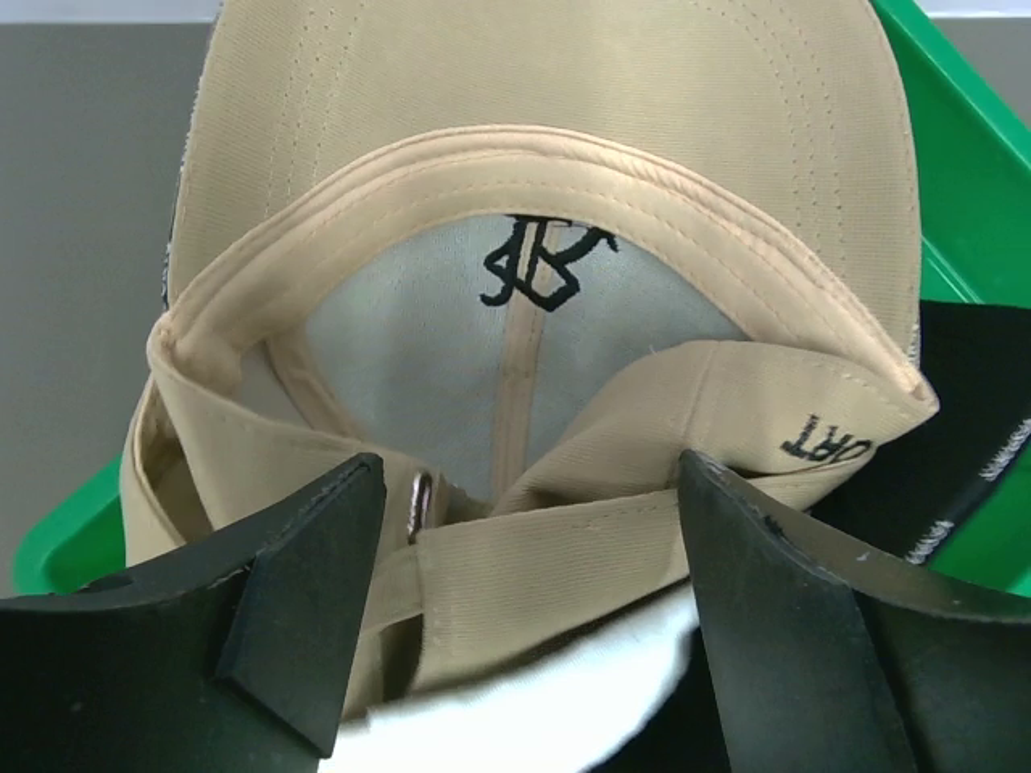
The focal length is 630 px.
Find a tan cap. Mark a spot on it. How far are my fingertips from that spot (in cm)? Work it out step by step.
Where the fingertips would meet: pixel (527, 468), depth ≈ 14.9 cm
Tan cap: pixel (532, 194), depth ≈ 16.8 cm
Forward = object depth - fingertip depth = 16.8 - 14.9 = 1.9 cm
Right of the fingertips ≈ 0.1 cm
Down from the fingertips ≈ -7.1 cm
Total distance = √(forward² + right² + down²) = √(1.9² + 0.1² + (-7.1)²) = 7.4 cm
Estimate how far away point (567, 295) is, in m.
0.198
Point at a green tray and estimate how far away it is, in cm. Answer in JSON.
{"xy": [967, 179], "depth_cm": 24.3}
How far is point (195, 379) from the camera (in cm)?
12.9
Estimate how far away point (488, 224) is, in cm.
18.9
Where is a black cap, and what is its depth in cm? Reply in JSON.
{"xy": [967, 485], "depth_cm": 14.0}
